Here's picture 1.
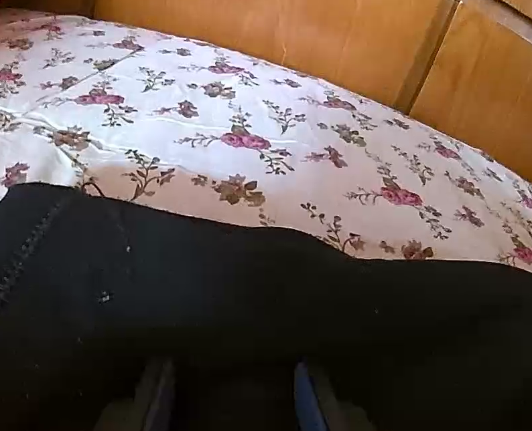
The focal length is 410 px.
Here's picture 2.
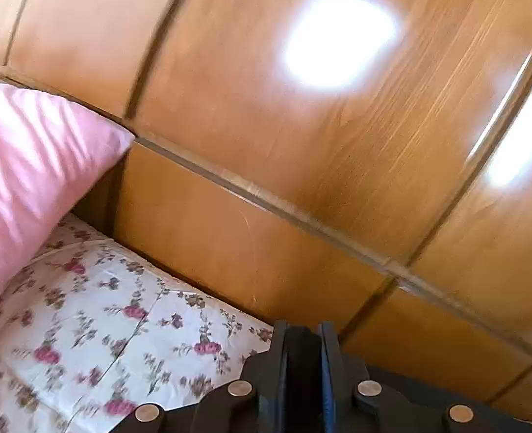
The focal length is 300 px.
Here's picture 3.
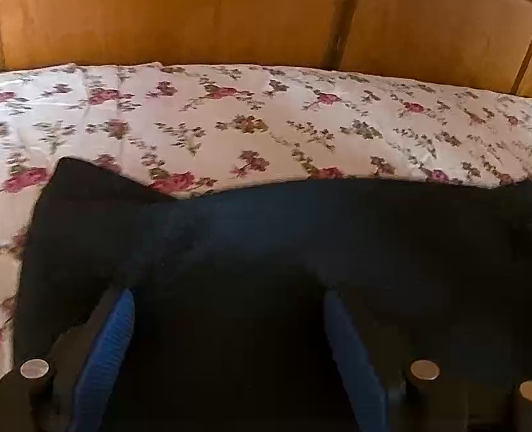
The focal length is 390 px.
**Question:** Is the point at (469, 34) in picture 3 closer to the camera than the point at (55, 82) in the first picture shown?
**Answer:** No.

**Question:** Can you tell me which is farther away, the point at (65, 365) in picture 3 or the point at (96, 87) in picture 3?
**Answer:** The point at (96, 87) in picture 3.

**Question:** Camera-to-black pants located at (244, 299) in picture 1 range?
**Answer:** 0.123 m.

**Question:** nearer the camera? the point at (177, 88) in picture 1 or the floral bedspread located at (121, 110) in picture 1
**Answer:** The floral bedspread located at (121, 110) in picture 1.

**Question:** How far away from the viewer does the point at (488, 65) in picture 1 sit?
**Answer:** 0.340 m.

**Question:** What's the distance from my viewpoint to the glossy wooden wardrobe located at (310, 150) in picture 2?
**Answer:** 0.317 m.

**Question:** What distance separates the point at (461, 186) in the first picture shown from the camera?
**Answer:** 0.268 m.

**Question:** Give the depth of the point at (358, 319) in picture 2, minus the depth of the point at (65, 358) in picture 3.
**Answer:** 0.301 m.

